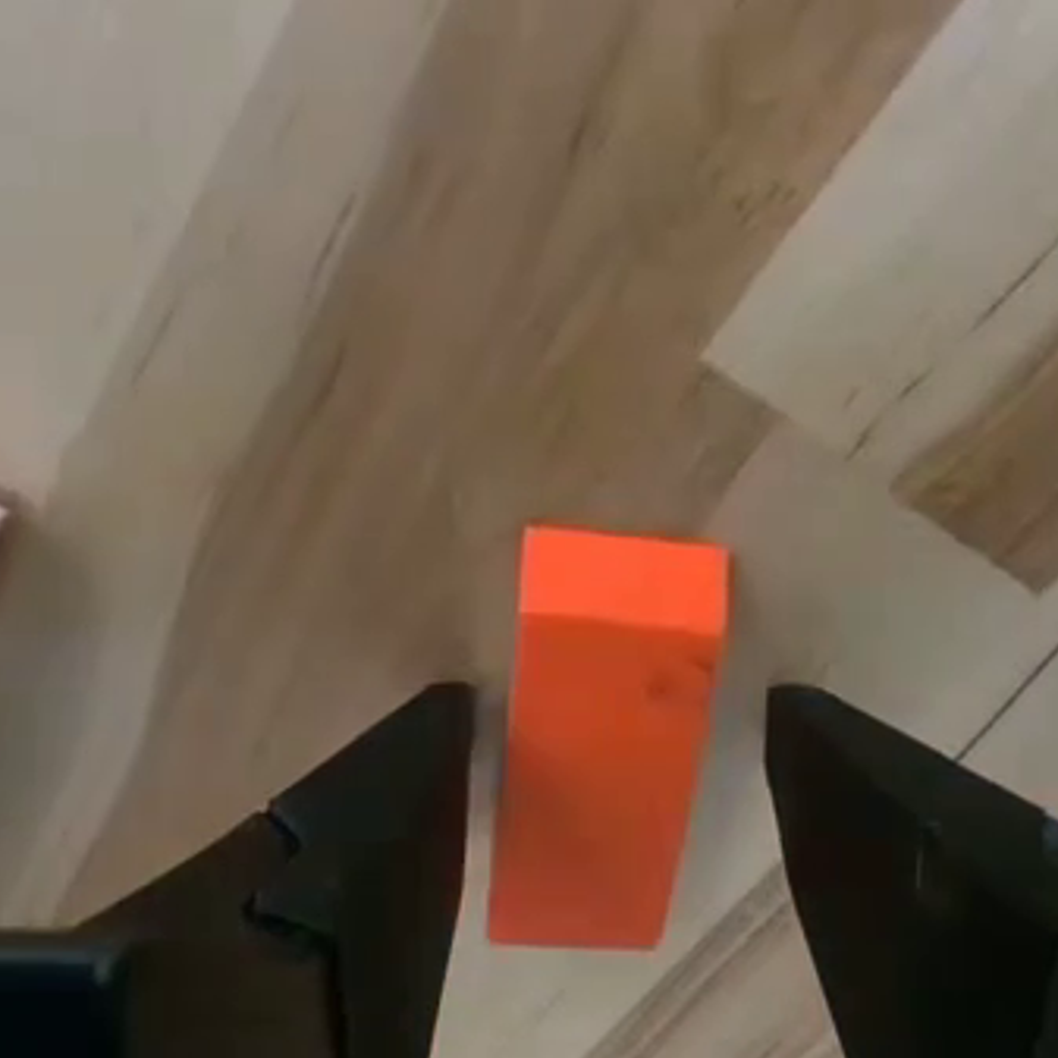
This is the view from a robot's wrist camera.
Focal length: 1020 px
Operator: How wide is the orange block, so I know how far to open the claw?
Robot: 0.020 m
